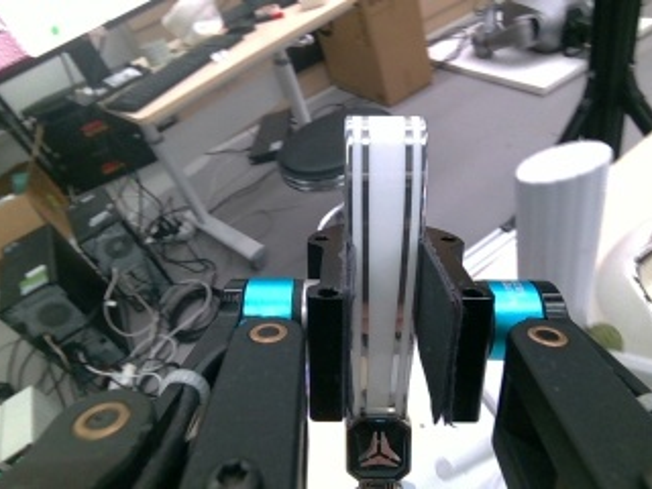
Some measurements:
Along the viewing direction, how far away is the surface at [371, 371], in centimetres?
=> 9.1 cm or so.
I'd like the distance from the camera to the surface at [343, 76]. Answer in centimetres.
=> Its depth is about 231.2 cm.
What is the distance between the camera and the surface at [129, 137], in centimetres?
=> Maybe 235.6 cm.
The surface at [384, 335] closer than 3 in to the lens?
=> No
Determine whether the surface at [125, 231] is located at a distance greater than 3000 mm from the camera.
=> No
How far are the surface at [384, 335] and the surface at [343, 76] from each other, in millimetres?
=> Approximately 2398 mm.
